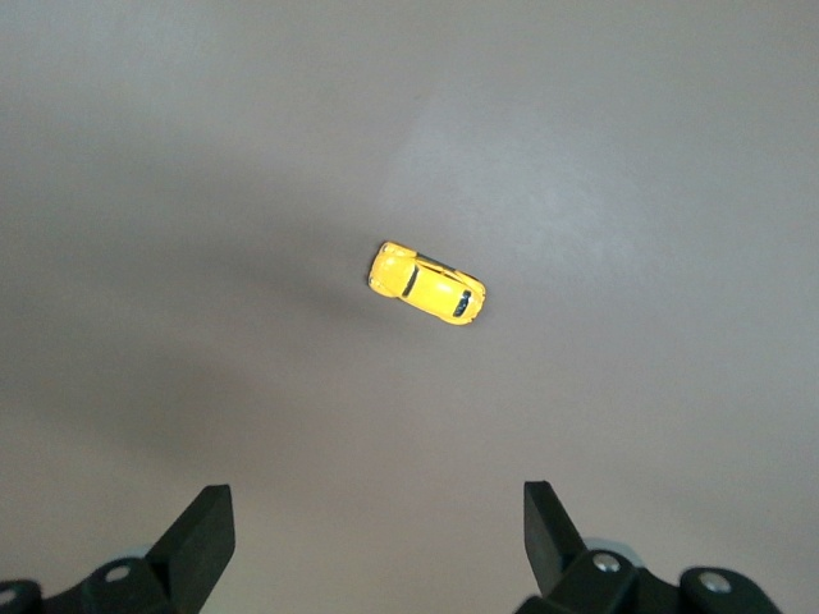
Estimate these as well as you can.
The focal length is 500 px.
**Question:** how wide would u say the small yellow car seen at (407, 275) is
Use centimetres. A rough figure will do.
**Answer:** I'd estimate 4 cm.

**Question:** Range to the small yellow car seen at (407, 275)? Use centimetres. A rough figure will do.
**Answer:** 42 cm.

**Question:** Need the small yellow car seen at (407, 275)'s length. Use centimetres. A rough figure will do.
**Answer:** Somewhere around 10 cm.

